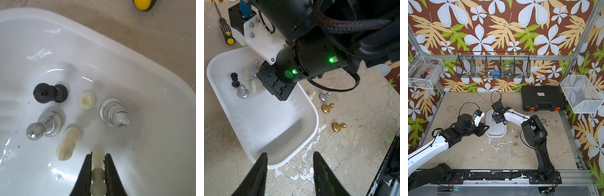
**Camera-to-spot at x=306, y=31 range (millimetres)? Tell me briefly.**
I'd estimate 104 mm.

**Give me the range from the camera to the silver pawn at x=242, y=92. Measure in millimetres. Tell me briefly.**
I'd estimate 255 mm.

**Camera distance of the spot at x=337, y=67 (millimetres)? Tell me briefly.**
128 mm or so.

